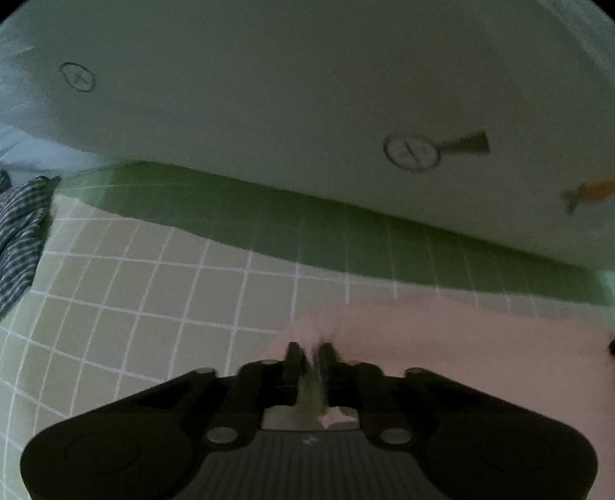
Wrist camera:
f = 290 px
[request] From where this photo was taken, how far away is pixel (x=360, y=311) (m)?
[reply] 0.193 metres
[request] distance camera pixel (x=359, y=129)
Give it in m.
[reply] 0.137 metres
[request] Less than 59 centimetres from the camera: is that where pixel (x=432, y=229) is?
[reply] yes
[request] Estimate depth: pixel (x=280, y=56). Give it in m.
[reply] 0.106 metres
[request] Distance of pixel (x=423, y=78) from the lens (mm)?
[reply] 102 millimetres
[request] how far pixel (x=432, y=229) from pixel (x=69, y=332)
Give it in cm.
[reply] 33.5 centimetres
